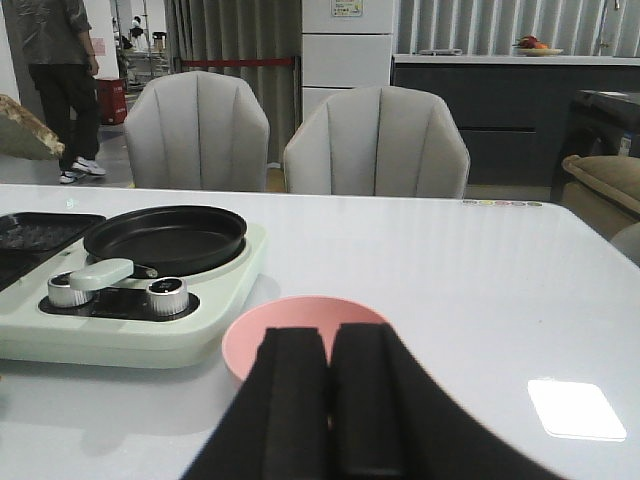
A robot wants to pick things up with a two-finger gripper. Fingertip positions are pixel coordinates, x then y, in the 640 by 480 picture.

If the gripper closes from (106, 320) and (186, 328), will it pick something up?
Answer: No

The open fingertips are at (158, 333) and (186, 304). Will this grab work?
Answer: No

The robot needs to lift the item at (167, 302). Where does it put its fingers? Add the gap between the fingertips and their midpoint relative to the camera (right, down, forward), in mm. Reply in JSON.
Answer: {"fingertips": [[133, 306], [201, 297]], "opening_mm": 54, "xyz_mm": [-124, 61, 410]}

